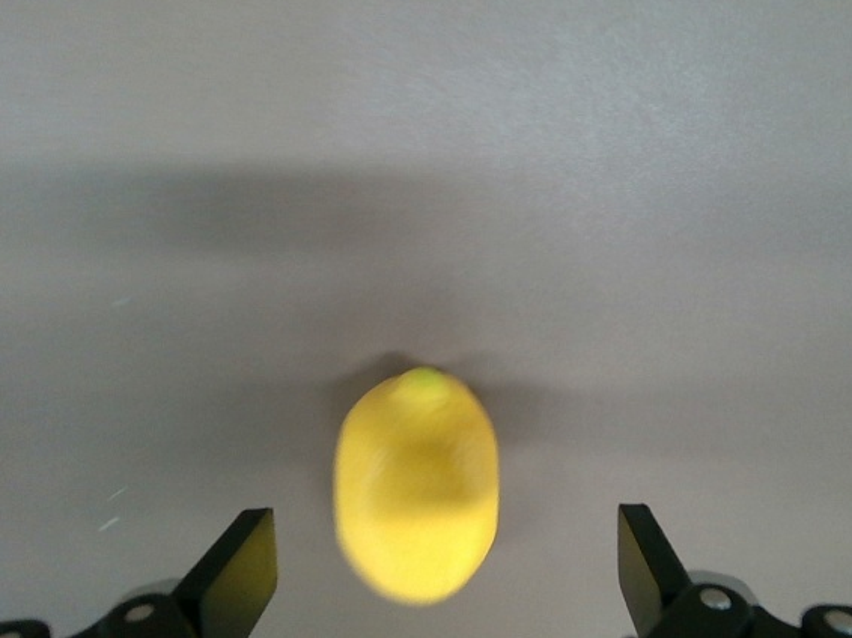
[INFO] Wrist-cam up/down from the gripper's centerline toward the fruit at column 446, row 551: Down
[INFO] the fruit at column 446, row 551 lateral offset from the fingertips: Left: 0.1 in
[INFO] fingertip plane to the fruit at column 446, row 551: 1.5 in
